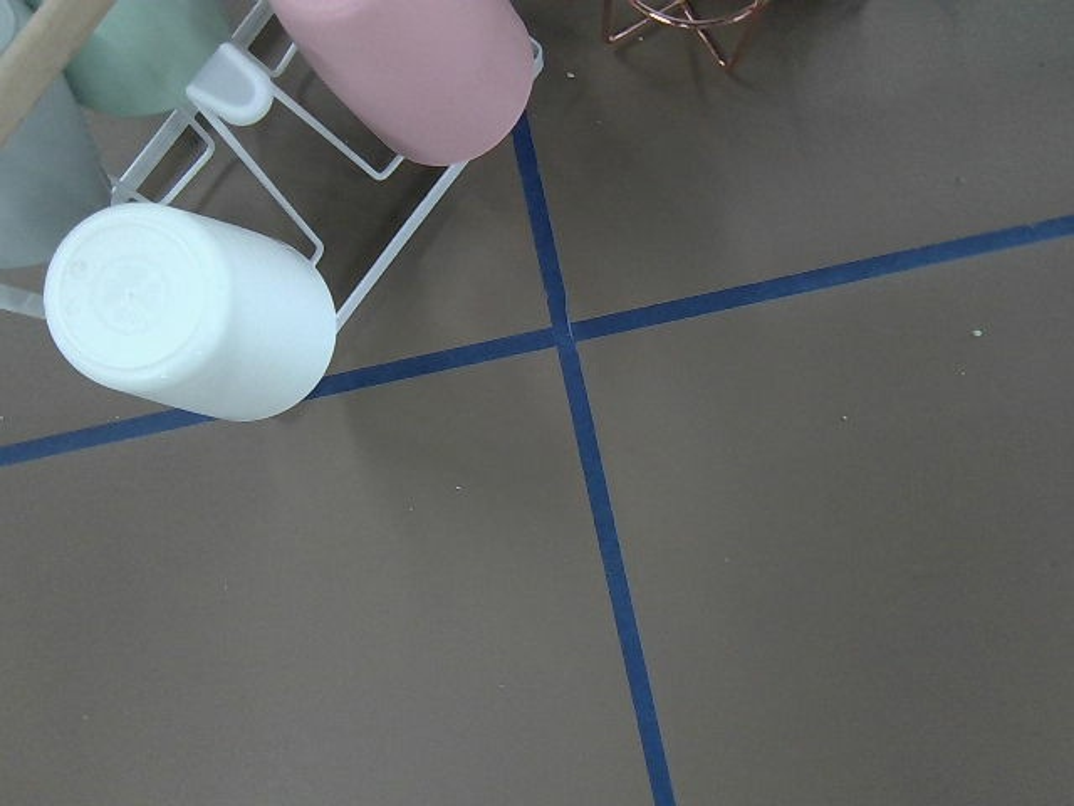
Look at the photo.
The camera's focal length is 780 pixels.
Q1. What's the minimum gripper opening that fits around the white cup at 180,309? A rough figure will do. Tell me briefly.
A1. The white cup at 180,309: about 6 centimetres.

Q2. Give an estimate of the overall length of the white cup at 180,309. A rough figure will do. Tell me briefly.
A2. Probably 10 centimetres.

